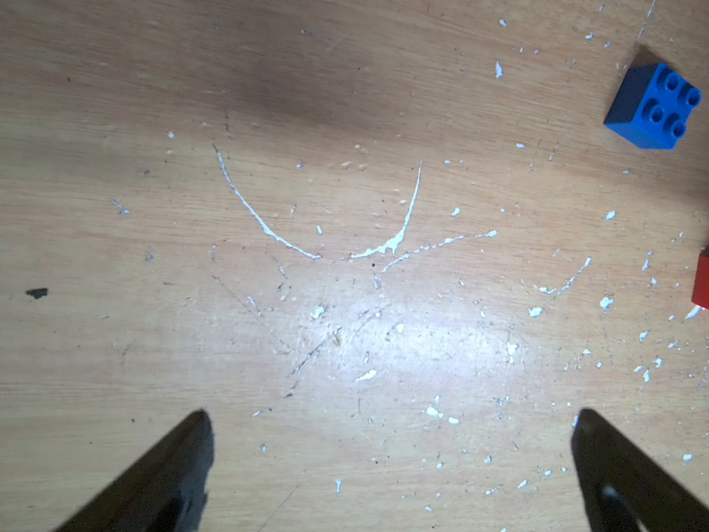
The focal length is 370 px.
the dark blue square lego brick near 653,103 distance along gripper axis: 0.132 m
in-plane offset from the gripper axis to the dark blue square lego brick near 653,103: right by 0.142 m, then up by 0.052 m
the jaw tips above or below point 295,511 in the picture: above
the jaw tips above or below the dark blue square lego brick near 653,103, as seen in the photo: below
